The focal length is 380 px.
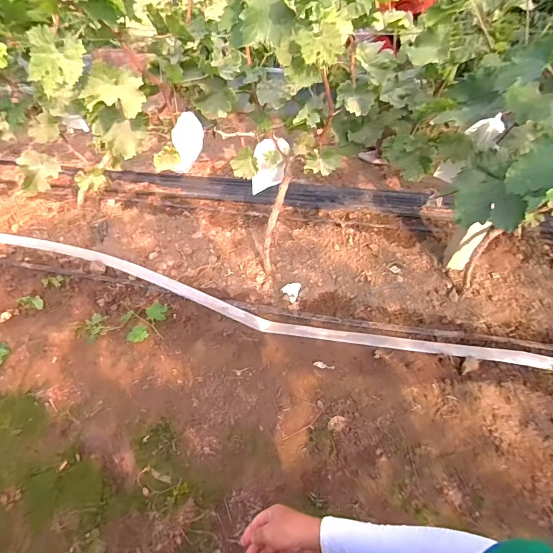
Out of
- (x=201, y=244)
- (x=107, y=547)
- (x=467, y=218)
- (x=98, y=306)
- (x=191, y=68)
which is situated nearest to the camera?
(x=467, y=218)

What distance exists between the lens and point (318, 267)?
2158 mm

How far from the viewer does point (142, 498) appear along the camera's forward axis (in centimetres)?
142.2

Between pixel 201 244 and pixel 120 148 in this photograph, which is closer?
pixel 120 148

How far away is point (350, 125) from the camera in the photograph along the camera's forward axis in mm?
1565

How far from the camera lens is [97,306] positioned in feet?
6.403

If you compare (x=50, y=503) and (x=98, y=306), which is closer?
(x=50, y=503)

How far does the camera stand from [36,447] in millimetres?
1540

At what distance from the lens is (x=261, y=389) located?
1681 millimetres

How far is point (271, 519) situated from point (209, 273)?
1.639 meters

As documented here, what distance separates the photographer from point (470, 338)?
1838mm

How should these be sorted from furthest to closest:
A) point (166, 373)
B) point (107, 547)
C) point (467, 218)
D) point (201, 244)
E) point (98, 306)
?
point (201, 244), point (98, 306), point (166, 373), point (107, 547), point (467, 218)

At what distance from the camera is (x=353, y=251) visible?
2224mm

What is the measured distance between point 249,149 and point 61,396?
1399 mm

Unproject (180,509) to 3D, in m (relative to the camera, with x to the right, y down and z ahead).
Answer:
(-0.354, 0.856, 1.381)

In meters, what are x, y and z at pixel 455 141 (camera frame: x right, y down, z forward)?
(0.709, -0.533, 1.487)

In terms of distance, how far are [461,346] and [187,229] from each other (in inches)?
66.67

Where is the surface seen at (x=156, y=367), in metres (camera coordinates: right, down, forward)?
(-0.557, 0.423, 1.741)

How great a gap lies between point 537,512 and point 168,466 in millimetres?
1437

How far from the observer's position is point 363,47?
118.4 cm

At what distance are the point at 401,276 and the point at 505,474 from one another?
100.6 cm

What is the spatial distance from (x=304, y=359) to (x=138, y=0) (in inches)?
58.62
